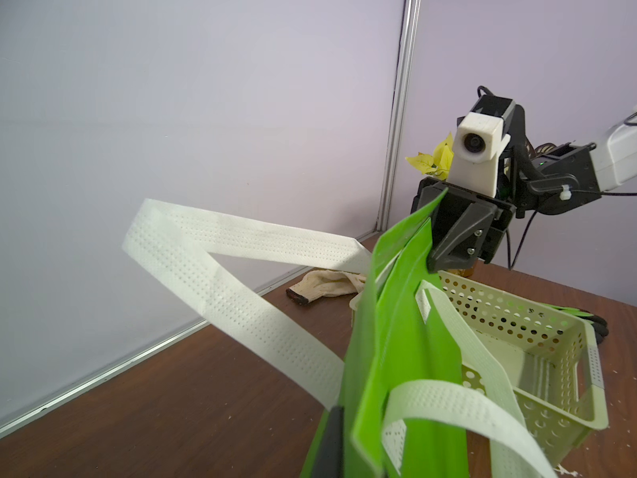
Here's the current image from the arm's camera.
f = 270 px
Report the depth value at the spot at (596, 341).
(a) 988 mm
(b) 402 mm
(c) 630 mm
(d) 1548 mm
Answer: b
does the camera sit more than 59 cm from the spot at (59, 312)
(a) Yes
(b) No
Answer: b
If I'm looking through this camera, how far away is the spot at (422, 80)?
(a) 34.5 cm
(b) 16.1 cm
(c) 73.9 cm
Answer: c
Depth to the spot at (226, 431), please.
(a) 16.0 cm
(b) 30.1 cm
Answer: b
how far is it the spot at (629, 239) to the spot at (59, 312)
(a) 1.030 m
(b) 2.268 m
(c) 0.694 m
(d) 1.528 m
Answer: a
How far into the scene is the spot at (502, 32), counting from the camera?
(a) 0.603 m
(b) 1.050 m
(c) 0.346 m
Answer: a
